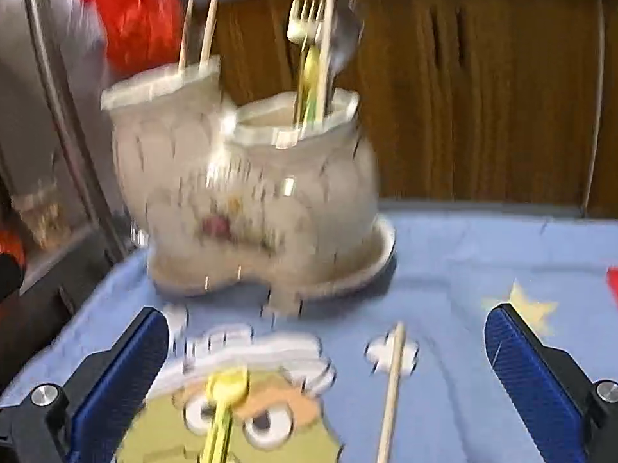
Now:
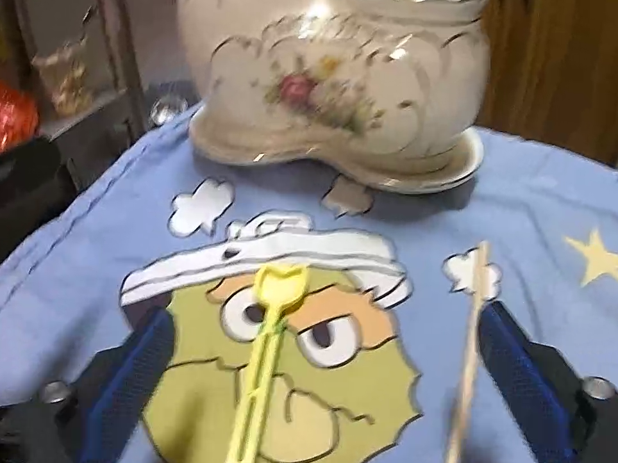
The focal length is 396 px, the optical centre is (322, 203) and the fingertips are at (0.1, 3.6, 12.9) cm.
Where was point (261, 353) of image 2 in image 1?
[213, 441]
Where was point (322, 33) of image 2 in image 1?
[224, 180]
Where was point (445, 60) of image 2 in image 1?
[325, 185]
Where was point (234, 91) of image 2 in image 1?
[171, 235]
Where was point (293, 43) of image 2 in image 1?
[205, 191]
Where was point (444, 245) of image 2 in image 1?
[366, 332]
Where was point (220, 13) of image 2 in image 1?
[144, 174]
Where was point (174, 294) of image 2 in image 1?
[148, 404]
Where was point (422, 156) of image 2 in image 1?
[331, 264]
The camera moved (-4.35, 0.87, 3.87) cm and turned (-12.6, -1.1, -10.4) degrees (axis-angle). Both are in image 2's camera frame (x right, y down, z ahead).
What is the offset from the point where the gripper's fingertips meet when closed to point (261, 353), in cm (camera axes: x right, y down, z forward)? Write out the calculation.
In image 1: (213, 441)
Lens distortion: too large to triangulate
Depth by eye ≈ 14.7 cm
Right of the camera ≈ -2.4 cm
Down from the camera ≈ 6.0 cm
From the fingertips = (right, down, depth) - fingertips = (-2.4, 6.0, 14.7) - (0.1, 3.6, 12.9) = (-2.5, 2.4, 1.8) cm
Between the fingers? no
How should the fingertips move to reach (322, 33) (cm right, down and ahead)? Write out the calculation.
In image 1: (224, 180)
Lens distortion: small
With the camera's turn undone = (224, 180) rotated by (12.6, 1.1, 10.4) degrees = (242, 73)
Parallax in x = 242 - 322 = -80 px
Pixels from centre = 242 - 322 = -80 px
Depth = (focal length * move right - pixels from centre * move ahead) / parallax = (396 * (-4.35) - (-80) * 3.87) / (-80) = (-1722.6 - (-309.6)) / (-80) = -1413 / (-80) = 17.7 cm
Right of the camera ≈ 0.0 cm
Down from the camera ≈ -8.1 cm
From the fingertips = (right, down, depth) - fingertips = (0.0, -8.1, 17.7) - (0.1, 3.6, 12.9) = (-0.1, -11.7, 4.8) cm
Between the fingers? no
